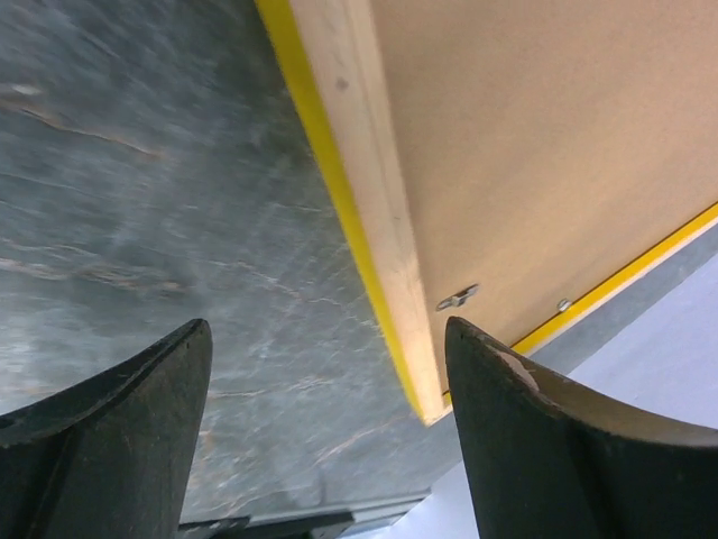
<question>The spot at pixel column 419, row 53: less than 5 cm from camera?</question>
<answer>No.</answer>
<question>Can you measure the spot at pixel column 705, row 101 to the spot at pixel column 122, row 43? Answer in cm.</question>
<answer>Roughly 25.8 cm.</answer>
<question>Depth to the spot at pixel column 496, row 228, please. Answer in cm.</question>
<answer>Roughly 20.8 cm.</answer>
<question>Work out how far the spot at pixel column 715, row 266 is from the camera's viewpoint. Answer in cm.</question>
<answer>Roughly 57.4 cm.</answer>
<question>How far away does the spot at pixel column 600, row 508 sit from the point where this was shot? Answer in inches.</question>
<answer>Roughly 2.6 in.</answer>
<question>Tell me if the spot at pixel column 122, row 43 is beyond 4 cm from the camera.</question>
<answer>Yes.</answer>
